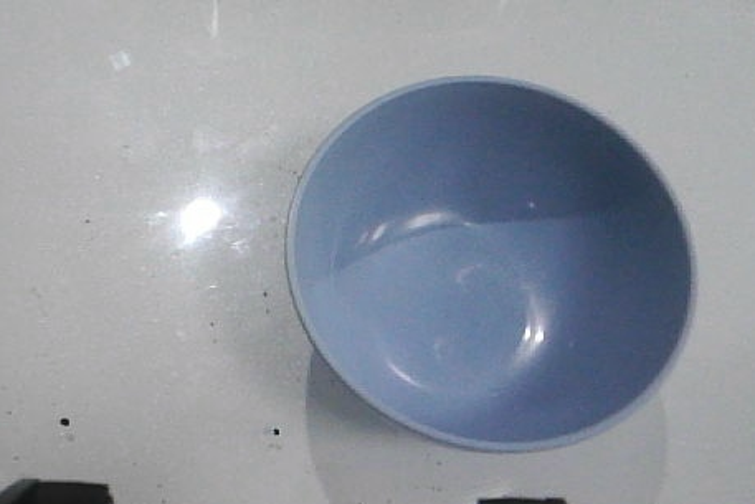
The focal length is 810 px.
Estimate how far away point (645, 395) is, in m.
0.253
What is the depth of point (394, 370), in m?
0.314
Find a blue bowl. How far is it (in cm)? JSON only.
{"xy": [491, 260], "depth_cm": 32.9}
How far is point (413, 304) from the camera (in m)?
0.322
